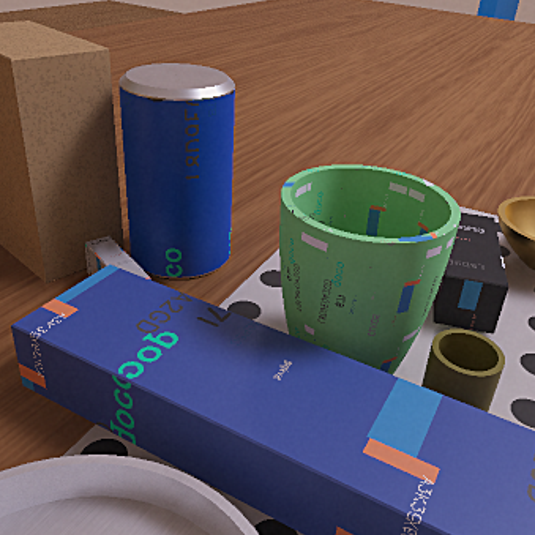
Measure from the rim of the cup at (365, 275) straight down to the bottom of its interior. 0.087 m
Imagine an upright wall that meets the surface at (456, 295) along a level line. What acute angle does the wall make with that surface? 0°
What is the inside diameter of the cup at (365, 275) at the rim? 0.076 m
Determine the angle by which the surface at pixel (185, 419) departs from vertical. 1°
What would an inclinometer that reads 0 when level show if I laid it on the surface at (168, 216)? 90°
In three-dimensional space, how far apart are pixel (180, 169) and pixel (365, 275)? 0.136 m
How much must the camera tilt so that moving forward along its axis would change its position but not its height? 32°
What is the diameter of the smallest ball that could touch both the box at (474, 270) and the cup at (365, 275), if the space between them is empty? 0.025 m
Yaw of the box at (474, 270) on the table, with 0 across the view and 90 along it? 76°
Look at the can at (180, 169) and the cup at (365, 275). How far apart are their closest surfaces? 0.062 m
